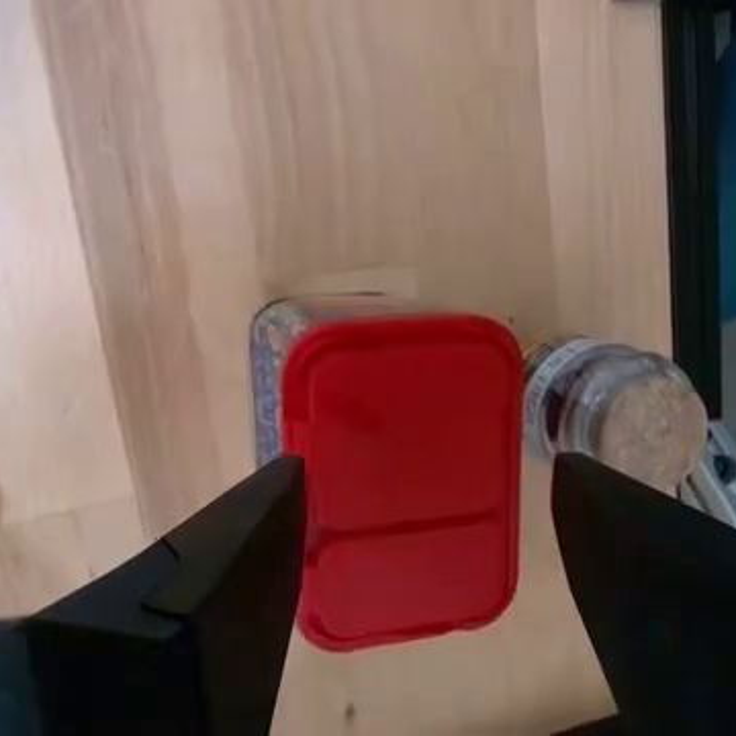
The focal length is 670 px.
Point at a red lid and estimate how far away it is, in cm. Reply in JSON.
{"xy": [401, 385], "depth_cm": 12.1}
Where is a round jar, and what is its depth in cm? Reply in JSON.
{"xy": [610, 399], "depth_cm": 16.3}
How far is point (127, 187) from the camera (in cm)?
17.9
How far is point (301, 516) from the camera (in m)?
0.10
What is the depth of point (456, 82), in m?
0.20
